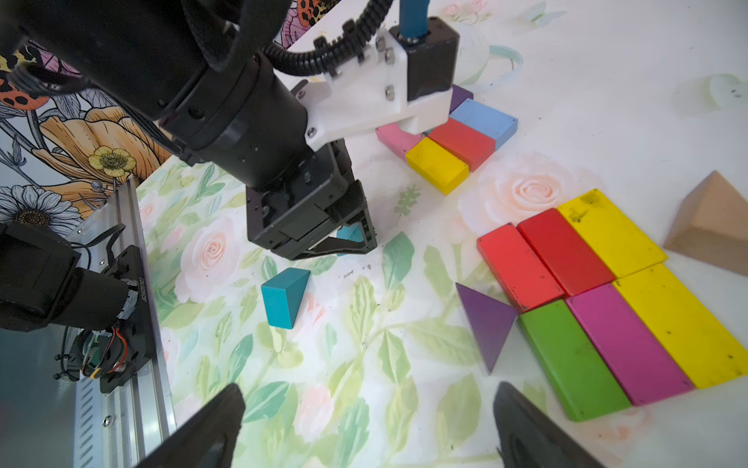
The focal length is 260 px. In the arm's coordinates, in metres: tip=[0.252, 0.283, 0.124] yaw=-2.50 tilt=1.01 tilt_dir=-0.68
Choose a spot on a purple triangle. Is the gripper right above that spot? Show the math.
Purple triangle: pixel (492, 316)
Where the gripper would land: (425, 396)
Error right in the picture ≈ 0.052 m
Error up in the picture ≈ 0.042 m
Picture right, in the arm's axes = (cos(yaw), sin(yaw)) = (cos(-2.50), sin(-2.50)) = (-0.801, -0.598)
Picture up, in the arm's axes = (-sin(yaw), cos(yaw)) = (0.598, -0.801)
Move = error right × picture right + error up × picture up = 0.052 × (-0.801, -0.598) + 0.042 × (0.598, -0.801) = (-0.017, -0.065) m
Goal = tip + move = (0.252, 0.283) + (-0.017, -0.065) = (0.235, 0.218) m
Distance to move = √((-0.017)² + (-0.065)²) = 0.067 m
Lined up (within 0.02 m)? 0.067 ≥ 0.02, so no
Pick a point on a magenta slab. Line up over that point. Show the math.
Magenta slab: pixel (650, 377)
Where the gripper would land: (425, 396)
Error right in the picture ≈ 0.125 m
Error up in the picture ≈ 0.009 m
Picture right, in the arm's axes = (cos(yaw), sin(yaw)) = (cos(-2.50), sin(-2.50)) = (-0.801, -0.598)
Picture up, in the arm's axes = (-sin(yaw), cos(yaw)) = (0.598, -0.801)
Move = error right × picture right + error up × picture up = 0.125 × (-0.801, -0.598) + 0.009 × (0.598, -0.801) = (-0.095, -0.082) m
Goal = tip + move = (0.252, 0.283) + (-0.095, -0.082) = (0.157, 0.201) m
Distance to move = √((-0.095)² + (-0.082)²) = 0.125 m
Already lined up (within 0.02 m)? 0.125 ≥ 0.02, so no
